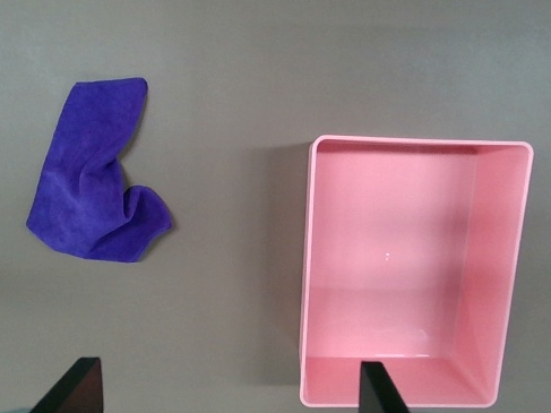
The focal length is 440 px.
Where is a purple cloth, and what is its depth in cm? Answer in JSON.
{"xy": [101, 173], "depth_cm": 55.0}
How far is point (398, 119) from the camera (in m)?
0.556
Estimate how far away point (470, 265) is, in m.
0.579
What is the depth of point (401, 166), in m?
0.567
